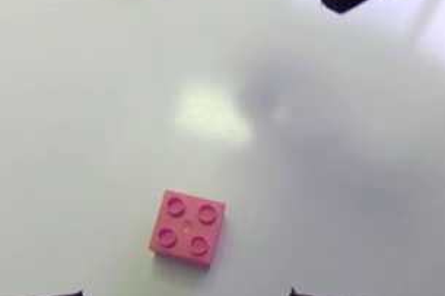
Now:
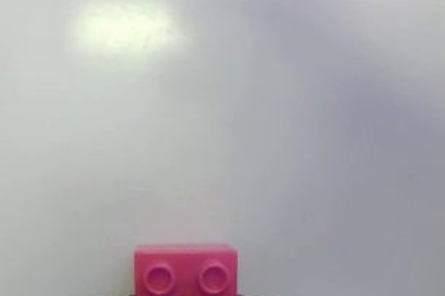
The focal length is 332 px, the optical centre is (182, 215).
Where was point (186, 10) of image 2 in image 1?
[248, 77]
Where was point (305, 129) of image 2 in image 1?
[320, 151]
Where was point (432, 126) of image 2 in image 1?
[430, 158]
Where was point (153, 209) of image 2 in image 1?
[215, 187]
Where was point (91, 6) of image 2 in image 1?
[191, 69]
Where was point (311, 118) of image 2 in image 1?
[325, 145]
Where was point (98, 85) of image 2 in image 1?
[191, 114]
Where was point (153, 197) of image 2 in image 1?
[216, 180]
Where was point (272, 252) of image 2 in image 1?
[290, 226]
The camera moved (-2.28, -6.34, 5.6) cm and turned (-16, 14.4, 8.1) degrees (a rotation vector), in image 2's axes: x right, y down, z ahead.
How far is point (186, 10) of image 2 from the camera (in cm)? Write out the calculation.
In image 1: (248, 77)
Lens distortion: too large to triangulate
Depth ≈ 11.7 cm
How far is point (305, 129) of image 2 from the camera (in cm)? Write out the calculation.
In image 1: (320, 151)
Lens distortion: too large to triangulate
Depth ≈ 12.4 cm
